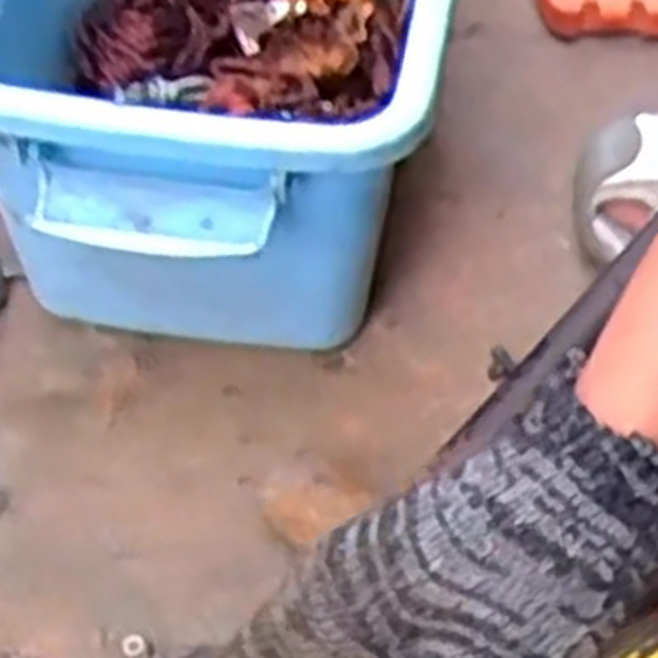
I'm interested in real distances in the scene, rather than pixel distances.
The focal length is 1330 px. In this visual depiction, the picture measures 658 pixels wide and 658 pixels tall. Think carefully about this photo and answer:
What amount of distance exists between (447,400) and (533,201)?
0.13 metres

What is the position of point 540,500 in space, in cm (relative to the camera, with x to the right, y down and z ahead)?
(5.1, 4.1, 31.5)

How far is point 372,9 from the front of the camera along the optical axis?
0.68 metres

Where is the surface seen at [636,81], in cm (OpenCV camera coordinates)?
(16.9, -13.7, 71.5)

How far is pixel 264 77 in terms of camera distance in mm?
635

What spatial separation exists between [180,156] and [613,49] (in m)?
0.34

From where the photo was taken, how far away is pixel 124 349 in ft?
2.03

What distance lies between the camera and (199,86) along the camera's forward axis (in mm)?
606

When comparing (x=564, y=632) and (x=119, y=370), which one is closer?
(x=564, y=632)

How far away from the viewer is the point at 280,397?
1.970 feet

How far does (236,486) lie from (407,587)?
268mm

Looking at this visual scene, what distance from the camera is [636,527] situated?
312 mm

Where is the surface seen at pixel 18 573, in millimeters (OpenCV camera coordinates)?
(-124, 98, 558)

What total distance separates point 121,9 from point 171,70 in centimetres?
3.6

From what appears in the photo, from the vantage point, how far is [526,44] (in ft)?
2.43

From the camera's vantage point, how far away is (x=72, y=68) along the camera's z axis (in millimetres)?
651

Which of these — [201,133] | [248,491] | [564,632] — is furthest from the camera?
[248,491]

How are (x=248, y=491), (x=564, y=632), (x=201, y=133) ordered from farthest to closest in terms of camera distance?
(x=248, y=491) > (x=201, y=133) > (x=564, y=632)

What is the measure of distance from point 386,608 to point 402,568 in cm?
1.0

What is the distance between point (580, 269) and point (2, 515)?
0.29m

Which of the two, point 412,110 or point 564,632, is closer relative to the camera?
point 564,632

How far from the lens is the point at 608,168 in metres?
0.62
